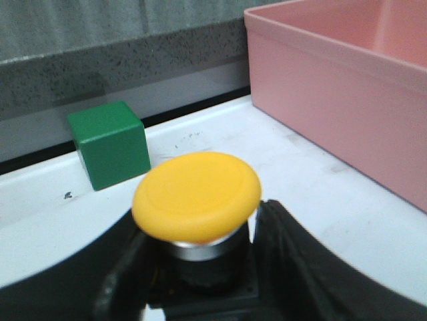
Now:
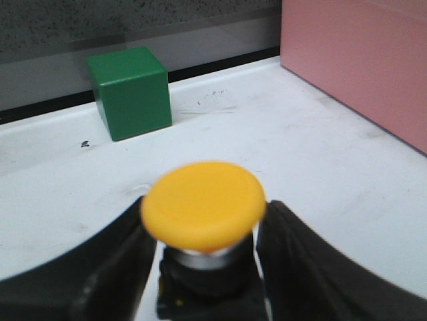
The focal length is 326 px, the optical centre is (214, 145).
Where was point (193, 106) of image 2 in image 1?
[170, 150]
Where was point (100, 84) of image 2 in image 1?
[80, 142]
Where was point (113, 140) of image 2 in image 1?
[95, 189]
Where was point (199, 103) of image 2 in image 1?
[176, 146]
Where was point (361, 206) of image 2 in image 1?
[327, 241]
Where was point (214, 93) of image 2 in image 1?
[190, 135]
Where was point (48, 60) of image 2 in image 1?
[30, 117]
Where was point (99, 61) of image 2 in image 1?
[79, 117]
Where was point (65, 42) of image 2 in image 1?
[46, 100]
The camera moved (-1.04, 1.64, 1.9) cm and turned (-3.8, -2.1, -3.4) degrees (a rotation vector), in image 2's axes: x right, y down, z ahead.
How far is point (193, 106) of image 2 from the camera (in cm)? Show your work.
Same point in image 1: (170, 150)
Lens distortion: small
Without the rotation = (170, 150) rotated by (3.8, 2.1, 3.4) degrees = (182, 126)
Disparity in y = 126 - 106 = 20 px
Pixels from centre = 126 - 145 = -19 px
Depth = (focal length · move down - pixels from centre · move ahead) / disparity = (326 · 1.64 - (-19) · 1.9) / 20 = (534.64 - (-36.1)) / 20 = 570.74 / 20 = 28.5 cm
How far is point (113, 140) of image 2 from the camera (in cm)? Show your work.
Same point in image 1: (95, 189)
Lens distortion: small
Without the rotation = (95, 189) rotated by (3.8, 2.1, 3.4) degrees = (107, 160)
Disparity in y = 160 - 140 = 20 px
Pixels from centre = 160 - 145 = 15 px
Depth = (focal length · move down - pixels from centre · move ahead) / disparity = (326 · 1.64 - 15 · 1.9) / 20 = (534.64 - 28.5) / 20 = 506.14 / 20 = 25.3 cm
